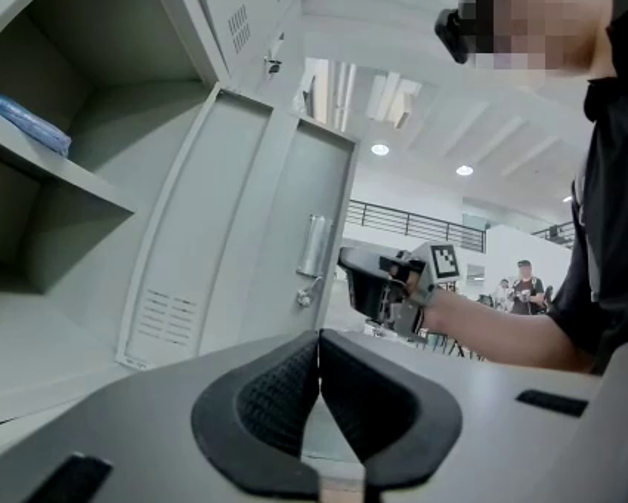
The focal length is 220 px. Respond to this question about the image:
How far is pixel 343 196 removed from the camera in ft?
1.13

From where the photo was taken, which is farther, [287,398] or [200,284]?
[200,284]

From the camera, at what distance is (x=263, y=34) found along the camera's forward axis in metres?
0.33

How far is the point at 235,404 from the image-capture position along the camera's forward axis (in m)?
0.06

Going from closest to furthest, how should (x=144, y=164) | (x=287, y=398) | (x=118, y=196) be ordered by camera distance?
(x=287, y=398) → (x=118, y=196) → (x=144, y=164)

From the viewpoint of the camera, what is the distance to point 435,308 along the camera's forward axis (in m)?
0.30

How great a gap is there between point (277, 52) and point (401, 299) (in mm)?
608

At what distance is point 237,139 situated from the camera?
30.5cm

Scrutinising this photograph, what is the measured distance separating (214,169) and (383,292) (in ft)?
1.05

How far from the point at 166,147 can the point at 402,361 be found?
39.4 cm

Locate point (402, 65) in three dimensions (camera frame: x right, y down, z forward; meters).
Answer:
(0.639, -1.327, 1.218)

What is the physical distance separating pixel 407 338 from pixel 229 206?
1.051 feet

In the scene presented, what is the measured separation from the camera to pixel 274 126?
12.44 inches

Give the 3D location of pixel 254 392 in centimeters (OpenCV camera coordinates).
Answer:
(-2.0, 4.8, 6.9)

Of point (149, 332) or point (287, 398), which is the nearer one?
point (287, 398)

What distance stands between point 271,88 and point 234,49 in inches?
7.94

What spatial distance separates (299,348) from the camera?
96mm

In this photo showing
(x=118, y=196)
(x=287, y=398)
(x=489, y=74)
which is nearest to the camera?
(x=287, y=398)

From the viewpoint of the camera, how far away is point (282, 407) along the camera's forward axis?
0.268 feet

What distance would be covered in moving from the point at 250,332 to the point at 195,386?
249 millimetres

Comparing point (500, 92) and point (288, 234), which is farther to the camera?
point (500, 92)

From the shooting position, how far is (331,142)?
350mm

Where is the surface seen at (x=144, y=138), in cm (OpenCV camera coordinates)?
(-28.8, -18.3, 29.4)
